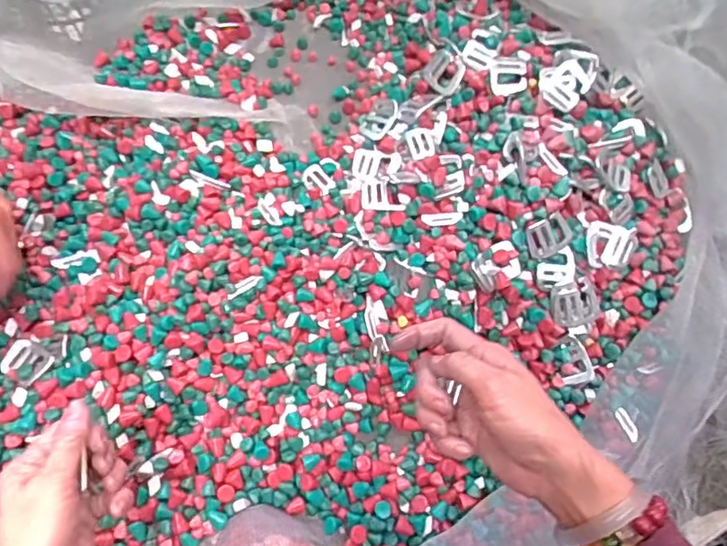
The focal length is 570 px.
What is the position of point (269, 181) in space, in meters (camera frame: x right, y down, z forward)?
(-0.092, -0.090, 0.557)

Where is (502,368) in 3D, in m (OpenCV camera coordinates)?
(0.086, 0.059, 0.352)

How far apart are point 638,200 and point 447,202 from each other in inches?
7.17

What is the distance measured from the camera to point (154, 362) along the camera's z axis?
492 mm

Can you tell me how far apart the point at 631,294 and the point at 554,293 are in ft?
0.257

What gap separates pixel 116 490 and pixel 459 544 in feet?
0.875

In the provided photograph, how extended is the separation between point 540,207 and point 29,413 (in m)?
0.468

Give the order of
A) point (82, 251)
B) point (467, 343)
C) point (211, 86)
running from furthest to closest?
point (211, 86) → point (82, 251) → point (467, 343)

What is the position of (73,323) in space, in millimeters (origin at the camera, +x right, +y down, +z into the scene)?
(-254, 44, 498)

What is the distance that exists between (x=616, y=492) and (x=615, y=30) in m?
0.433

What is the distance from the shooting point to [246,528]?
0.467 m

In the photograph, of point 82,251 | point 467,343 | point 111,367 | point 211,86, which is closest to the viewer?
point 467,343

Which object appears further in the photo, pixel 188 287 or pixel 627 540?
pixel 188 287

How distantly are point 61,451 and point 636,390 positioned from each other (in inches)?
18.20

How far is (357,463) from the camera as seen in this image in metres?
0.493

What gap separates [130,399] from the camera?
1.604ft

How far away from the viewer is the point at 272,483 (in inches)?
19.01

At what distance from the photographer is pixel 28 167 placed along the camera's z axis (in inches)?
21.92

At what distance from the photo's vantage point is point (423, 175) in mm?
533

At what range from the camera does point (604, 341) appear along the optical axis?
1.724 ft

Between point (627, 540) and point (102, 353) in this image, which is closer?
point (627, 540)

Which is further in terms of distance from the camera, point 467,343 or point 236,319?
point 236,319

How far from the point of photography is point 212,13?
63.5 centimetres
